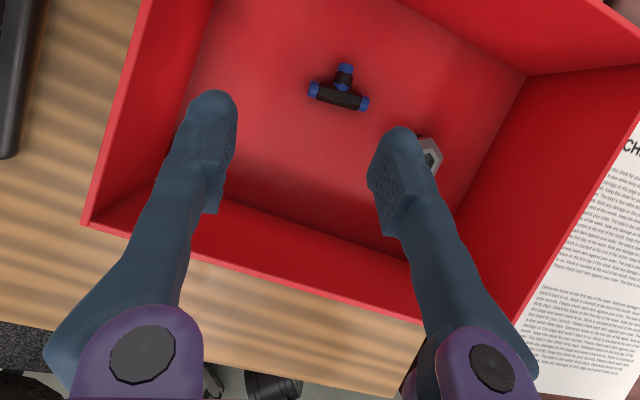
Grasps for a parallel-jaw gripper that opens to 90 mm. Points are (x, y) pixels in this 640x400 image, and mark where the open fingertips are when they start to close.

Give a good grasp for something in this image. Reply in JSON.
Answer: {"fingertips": [[331, 119], [349, 49]]}

